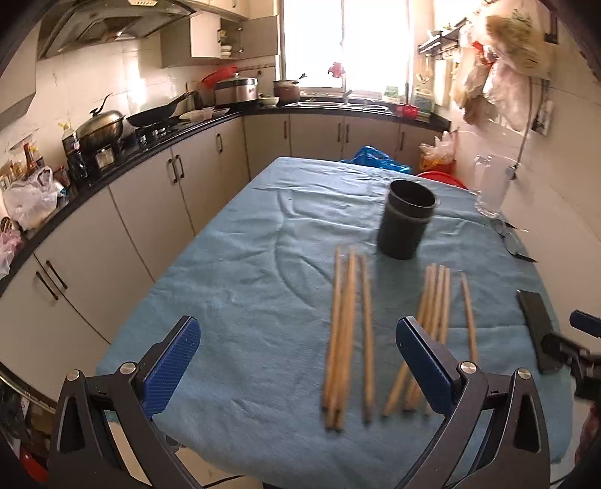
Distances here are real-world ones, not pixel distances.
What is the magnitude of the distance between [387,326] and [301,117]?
1.475m

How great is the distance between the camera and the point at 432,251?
1.142 ft

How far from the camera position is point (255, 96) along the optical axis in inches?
56.06

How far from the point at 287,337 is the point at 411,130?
1485mm

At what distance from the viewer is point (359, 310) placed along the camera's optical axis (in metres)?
0.269

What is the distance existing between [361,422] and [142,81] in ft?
6.095

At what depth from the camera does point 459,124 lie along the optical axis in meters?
0.933

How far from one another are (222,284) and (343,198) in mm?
311

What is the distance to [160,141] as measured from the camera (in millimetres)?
862

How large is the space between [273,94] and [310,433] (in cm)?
219.5

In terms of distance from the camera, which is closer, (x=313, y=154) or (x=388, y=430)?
(x=388, y=430)

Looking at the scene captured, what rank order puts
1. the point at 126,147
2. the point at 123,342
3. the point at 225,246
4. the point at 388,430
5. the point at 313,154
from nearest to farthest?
the point at 388,430 → the point at 123,342 → the point at 225,246 → the point at 126,147 → the point at 313,154

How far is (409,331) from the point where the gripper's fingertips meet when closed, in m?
0.064

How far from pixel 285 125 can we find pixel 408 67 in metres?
1.205

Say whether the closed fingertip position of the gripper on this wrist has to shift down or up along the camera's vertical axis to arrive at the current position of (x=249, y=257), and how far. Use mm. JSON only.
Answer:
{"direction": "up", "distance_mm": 25}

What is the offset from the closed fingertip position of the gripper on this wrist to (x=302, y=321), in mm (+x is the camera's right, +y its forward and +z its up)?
(4, 129, -47)

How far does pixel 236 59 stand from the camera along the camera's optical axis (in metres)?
1.471

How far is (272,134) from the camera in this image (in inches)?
58.39

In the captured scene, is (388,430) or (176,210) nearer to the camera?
(388,430)

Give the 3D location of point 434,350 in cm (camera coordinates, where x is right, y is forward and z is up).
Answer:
(5.4, 7.5, -4.0)

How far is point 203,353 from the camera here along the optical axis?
0.222 metres

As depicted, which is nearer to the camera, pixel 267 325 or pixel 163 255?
pixel 267 325

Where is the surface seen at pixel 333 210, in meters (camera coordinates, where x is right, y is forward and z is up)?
(0.068, 0.441, 0.079)

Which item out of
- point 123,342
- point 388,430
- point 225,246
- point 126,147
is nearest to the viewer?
point 388,430

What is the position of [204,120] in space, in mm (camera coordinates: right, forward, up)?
(-577, 1169, 797)

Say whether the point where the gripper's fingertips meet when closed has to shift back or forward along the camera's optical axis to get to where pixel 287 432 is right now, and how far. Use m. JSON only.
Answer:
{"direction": "forward", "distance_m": 0.029}

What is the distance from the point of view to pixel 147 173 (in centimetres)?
79.2
